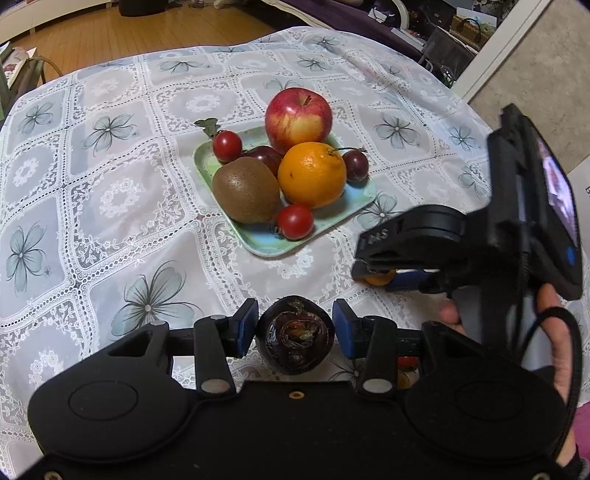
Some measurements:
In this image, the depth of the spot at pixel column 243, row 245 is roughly 23.7 centimeters.
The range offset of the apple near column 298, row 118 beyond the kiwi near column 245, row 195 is 3.4 centimeters.
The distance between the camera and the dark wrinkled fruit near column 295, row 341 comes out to 12.8 centimeters.
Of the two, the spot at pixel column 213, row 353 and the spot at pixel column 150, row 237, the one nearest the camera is the spot at pixel column 213, row 353.
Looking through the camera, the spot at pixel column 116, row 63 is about 34.4 centimeters away.
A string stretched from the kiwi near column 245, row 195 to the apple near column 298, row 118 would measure 10.2 centimeters.
